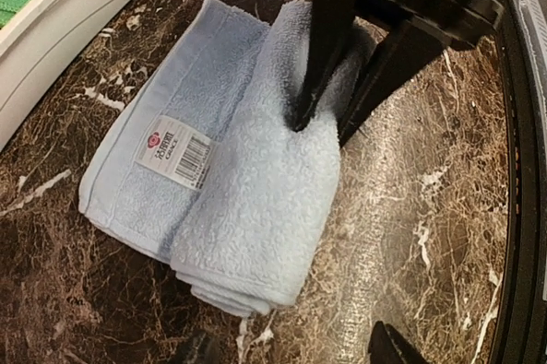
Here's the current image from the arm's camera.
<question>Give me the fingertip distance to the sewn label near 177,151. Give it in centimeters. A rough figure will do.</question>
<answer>12</answer>
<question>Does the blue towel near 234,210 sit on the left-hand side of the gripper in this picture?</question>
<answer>Yes</answer>
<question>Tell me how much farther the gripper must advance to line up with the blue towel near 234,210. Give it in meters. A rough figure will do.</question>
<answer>0.05</answer>
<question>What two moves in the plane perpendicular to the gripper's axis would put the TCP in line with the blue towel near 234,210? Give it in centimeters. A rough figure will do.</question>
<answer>left 2 and up 2</answer>
